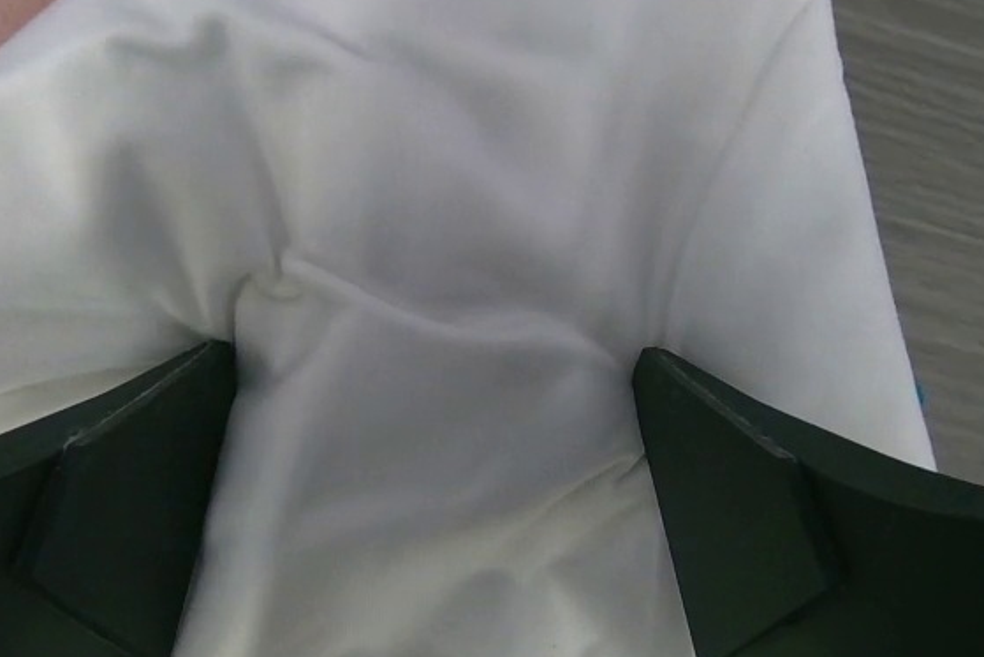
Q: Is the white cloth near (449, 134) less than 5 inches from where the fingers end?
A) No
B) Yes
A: B) Yes
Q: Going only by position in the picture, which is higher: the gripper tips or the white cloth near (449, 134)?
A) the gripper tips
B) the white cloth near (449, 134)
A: B) the white cloth near (449, 134)
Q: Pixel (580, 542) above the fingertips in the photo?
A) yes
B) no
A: B) no
